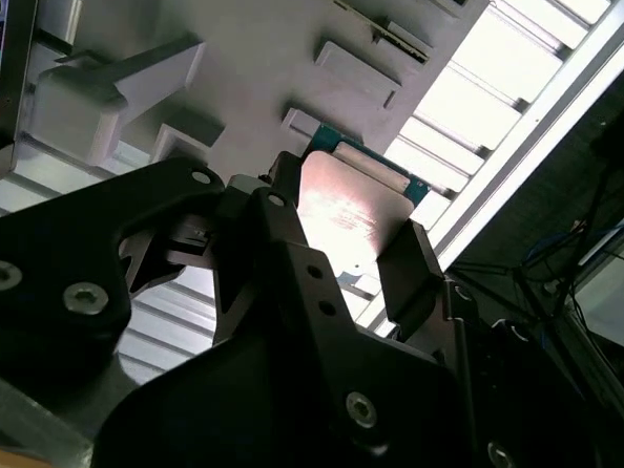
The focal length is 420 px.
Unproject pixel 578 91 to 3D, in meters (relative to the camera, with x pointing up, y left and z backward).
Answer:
(0.097, -0.181, -0.277)

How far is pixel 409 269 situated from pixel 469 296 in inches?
0.91

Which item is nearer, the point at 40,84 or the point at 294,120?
the point at 40,84

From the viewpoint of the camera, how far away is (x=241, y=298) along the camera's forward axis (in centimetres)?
9.6

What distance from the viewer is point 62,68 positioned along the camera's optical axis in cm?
15.5

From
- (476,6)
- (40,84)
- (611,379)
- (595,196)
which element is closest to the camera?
(40,84)

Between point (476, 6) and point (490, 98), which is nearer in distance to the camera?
point (476, 6)

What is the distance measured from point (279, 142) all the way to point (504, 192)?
0.18 meters

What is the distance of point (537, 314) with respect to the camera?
42.15 inches

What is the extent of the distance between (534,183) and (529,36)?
1066 mm

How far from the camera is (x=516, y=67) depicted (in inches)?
10.71

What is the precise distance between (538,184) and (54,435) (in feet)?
4.43

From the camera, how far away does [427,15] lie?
0.828 ft

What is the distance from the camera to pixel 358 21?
25.7 centimetres

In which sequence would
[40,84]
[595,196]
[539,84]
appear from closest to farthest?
[40,84] < [539,84] < [595,196]

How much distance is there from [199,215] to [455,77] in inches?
9.32

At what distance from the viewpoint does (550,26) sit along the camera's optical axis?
0.26 meters

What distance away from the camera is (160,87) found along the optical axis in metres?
0.23

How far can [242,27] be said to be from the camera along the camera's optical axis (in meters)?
0.26

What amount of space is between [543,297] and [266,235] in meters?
1.45

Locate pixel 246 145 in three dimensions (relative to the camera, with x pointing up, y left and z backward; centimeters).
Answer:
(6.4, 4.8, -30.3)

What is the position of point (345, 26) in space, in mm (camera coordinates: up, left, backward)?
(130, -21, -259)

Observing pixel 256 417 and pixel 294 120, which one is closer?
pixel 256 417
